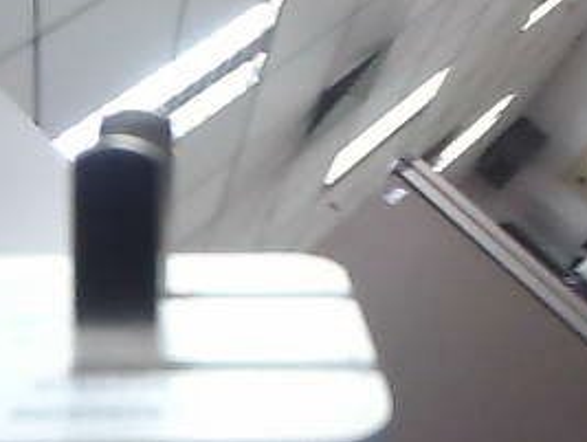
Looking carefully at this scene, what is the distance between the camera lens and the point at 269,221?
579.7 cm

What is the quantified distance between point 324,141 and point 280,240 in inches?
39.73

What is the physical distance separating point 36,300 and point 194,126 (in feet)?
13.253

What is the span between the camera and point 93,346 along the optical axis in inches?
3.04

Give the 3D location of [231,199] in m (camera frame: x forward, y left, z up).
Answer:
(5.084, 0.314, 0.112)

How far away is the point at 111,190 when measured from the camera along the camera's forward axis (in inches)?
2.96

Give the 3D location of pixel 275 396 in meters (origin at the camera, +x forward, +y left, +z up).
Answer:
(0.073, 0.001, -0.013)

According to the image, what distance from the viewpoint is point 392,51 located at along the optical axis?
522.1cm

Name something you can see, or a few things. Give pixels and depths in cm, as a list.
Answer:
- dark prong (115, 240): 7.6 cm

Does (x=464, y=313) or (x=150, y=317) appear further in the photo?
(x=464, y=313)

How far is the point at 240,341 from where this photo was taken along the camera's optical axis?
0.080 metres

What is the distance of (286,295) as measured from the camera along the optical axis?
0.285ft

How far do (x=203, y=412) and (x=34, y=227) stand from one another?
2.204 metres

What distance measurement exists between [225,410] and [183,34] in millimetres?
3493

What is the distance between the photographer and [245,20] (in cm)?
375.6

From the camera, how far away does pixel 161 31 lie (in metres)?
3.350

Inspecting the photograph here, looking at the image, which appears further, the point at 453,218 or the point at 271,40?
the point at 271,40

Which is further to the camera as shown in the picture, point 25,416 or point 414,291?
point 414,291
